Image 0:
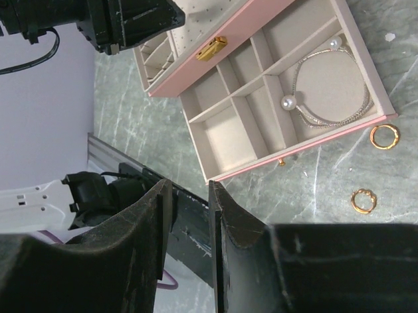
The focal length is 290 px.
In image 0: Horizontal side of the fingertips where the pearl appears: right
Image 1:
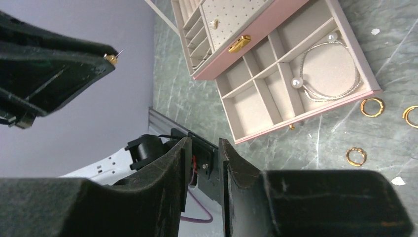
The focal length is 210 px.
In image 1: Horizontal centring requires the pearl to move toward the left.
